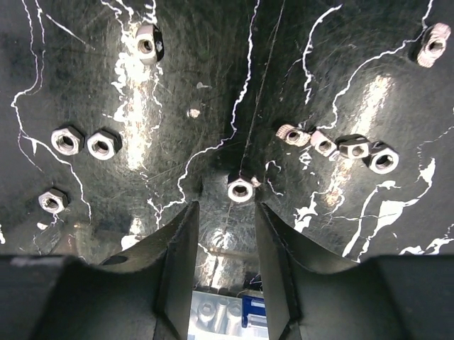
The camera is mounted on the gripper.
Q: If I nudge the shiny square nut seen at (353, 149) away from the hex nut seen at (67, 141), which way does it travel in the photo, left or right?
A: Right.
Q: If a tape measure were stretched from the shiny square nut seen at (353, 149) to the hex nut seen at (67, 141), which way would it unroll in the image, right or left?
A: Left.
